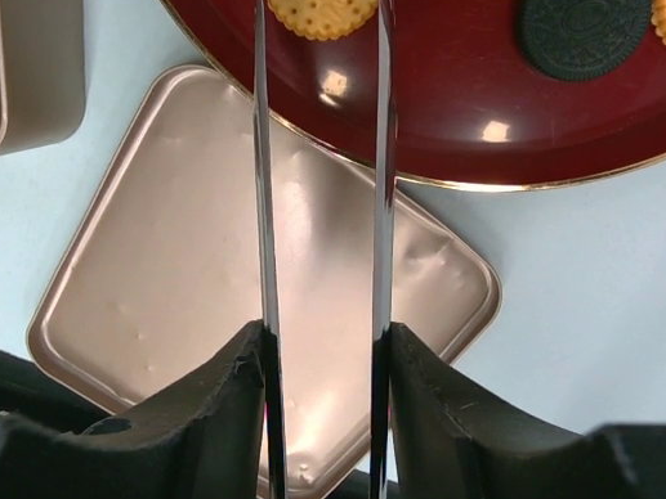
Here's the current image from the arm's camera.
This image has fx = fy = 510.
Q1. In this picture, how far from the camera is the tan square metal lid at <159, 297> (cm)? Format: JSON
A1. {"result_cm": 25.5}

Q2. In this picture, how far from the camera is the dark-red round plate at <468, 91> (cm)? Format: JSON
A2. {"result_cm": 20.9}

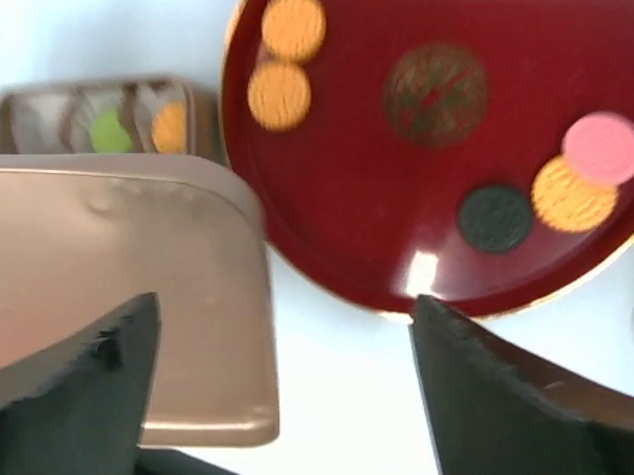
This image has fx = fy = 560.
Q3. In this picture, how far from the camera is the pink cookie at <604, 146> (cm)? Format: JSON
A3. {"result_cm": 33.8}

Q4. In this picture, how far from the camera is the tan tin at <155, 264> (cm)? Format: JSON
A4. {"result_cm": 17.7}

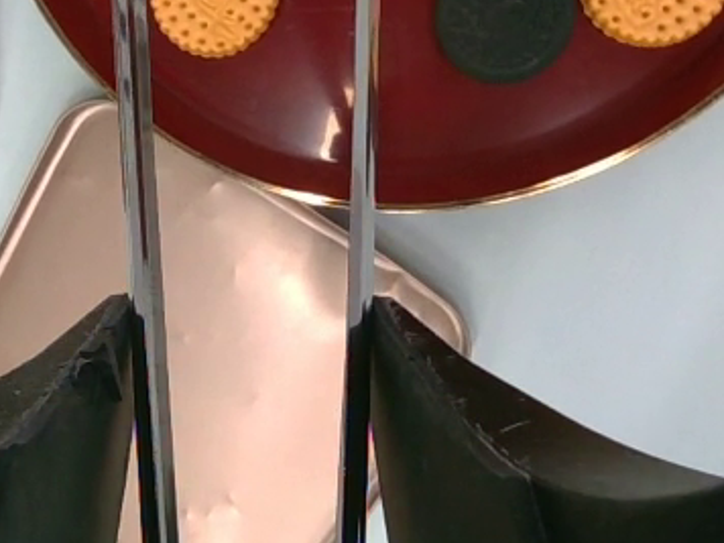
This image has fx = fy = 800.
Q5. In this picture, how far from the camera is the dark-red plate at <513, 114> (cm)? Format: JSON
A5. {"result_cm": 28.6}

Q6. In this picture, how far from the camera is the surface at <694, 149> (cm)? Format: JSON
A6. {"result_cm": 29.0}

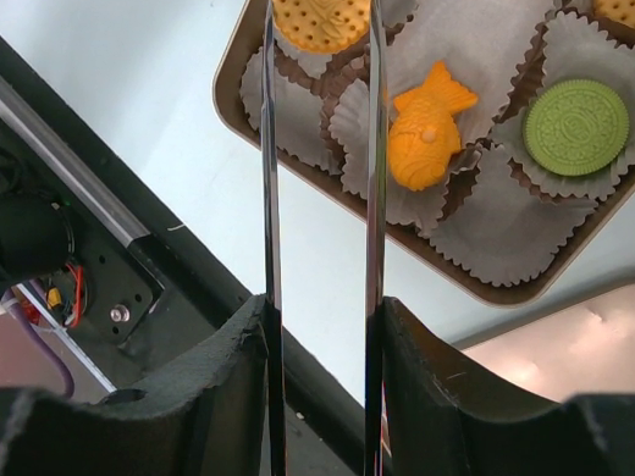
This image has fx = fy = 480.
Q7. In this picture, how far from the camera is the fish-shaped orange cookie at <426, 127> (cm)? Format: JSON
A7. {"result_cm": 23.0}

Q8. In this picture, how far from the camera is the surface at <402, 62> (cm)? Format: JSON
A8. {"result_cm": 23.9}

